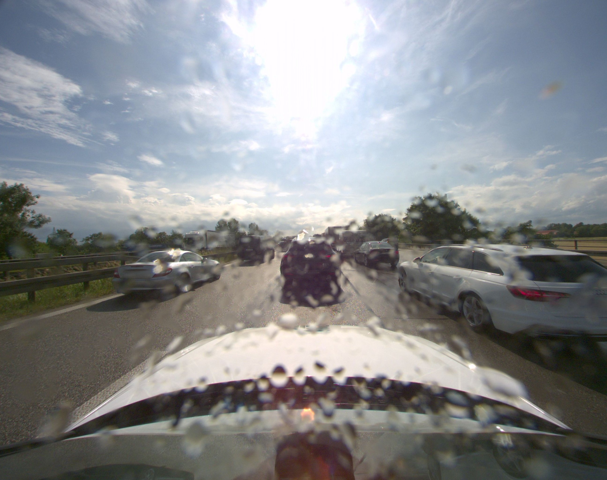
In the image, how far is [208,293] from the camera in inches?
268

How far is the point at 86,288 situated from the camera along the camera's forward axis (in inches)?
276

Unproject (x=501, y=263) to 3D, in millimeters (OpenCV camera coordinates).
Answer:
(2915, 363, 3426)

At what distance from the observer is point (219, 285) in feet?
26.5

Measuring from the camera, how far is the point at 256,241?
51.6 ft

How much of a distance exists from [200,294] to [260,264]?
8.63 m

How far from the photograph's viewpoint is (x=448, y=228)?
34.6m

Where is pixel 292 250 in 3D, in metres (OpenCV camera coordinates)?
(-0.44, 0.35, 6.53)

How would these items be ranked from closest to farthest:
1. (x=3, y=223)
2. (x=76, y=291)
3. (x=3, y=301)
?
(x=3, y=301) → (x=76, y=291) → (x=3, y=223)

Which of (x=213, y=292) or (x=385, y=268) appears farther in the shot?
(x=385, y=268)

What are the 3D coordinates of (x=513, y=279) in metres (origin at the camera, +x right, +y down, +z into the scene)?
(2.90, 0.56, 3.20)

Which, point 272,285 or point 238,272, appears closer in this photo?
point 272,285

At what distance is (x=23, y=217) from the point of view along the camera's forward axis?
29.1m

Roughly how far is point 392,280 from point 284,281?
4384mm

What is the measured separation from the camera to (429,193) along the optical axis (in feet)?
127

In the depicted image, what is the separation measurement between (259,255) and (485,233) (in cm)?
3601

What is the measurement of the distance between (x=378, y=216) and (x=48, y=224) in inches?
2461

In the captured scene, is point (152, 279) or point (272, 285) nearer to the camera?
point (152, 279)

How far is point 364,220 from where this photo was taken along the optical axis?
7134 centimetres

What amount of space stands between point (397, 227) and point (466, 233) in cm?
2171

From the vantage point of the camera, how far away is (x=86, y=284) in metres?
7.07

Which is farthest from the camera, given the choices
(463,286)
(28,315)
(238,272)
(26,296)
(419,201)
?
(419,201)

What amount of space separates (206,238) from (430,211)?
120ft
